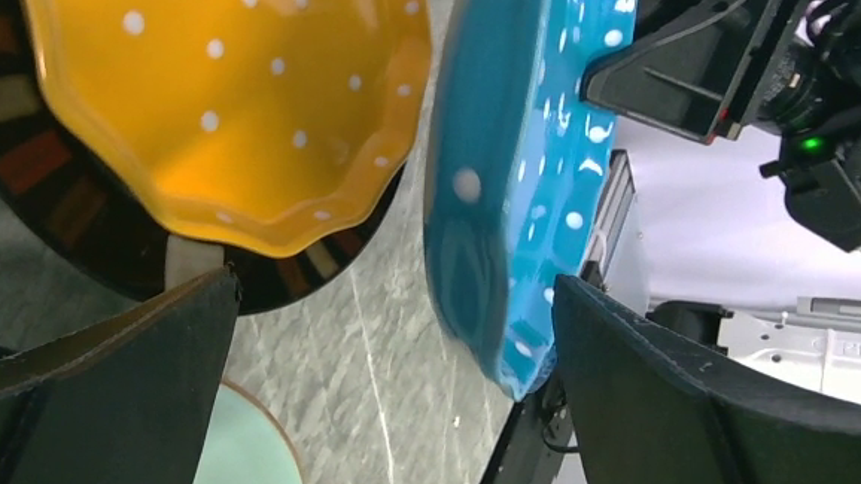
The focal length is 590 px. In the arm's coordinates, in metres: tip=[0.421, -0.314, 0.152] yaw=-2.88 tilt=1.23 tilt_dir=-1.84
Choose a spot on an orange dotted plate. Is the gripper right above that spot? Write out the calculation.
Orange dotted plate: pixel (228, 18)
Where the gripper would land: (170, 273)
Offset right in the image ≈ 0.014 m
Offset up in the image ≈ 0.096 m
Image right, in the arm's axes = (cos(yaw), sin(yaw)) = (cos(-2.88), sin(-2.88)) = (-0.966, -0.259)
Image up, in the arm's axes = (-sin(yaw), cos(yaw)) = (0.259, -0.966)
Move = offset right * image right + offset up * image up = 0.014 * (-0.966, -0.259) + 0.096 * (0.259, -0.966) = (0.011, -0.096) m
Goal = tip + move = (0.421, -0.314) + (0.011, -0.096) = (0.432, -0.410) m
Distance to move = sqrt(0.011^2 + (-0.096)^2) = 0.097 m
Lined up (within 0.02 m)? 0.097 >= 0.02, so no
